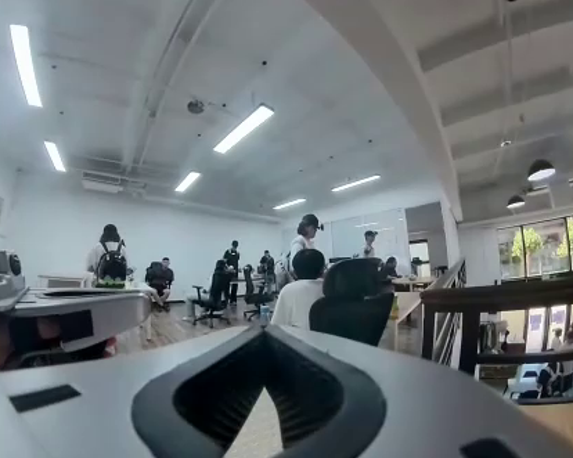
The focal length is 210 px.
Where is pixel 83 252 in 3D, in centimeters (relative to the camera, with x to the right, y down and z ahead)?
(-447.4, 55.8, 345.0)

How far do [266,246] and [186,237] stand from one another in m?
2.355

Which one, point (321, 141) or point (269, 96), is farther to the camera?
point (321, 141)

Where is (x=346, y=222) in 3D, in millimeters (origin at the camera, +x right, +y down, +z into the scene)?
(1593, -179, 5506)

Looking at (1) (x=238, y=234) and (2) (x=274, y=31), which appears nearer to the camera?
(2) (x=274, y=31)

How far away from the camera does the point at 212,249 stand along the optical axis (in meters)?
5.337

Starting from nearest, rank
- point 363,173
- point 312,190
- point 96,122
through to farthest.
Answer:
point 96,122
point 363,173
point 312,190

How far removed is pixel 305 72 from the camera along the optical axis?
99.27 inches

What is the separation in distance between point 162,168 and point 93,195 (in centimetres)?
182.1

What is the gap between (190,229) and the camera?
508.5 centimetres

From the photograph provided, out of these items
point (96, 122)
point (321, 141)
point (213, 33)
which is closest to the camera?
point (213, 33)

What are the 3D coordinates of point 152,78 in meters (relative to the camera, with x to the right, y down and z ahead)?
(-1.672, -1.953, 2.020)

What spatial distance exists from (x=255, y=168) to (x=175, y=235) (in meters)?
2.673

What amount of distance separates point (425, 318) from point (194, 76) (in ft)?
11.070

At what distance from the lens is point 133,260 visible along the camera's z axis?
163.64 inches

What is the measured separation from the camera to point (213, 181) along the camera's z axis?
550.2cm

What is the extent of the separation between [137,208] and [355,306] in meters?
5.304

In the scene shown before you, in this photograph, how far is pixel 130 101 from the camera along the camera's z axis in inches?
91.34

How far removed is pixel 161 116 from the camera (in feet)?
9.520

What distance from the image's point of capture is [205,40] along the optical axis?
182.0 centimetres

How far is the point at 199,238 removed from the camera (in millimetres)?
5185

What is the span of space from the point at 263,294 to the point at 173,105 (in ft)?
12.853

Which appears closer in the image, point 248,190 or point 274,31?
point 274,31
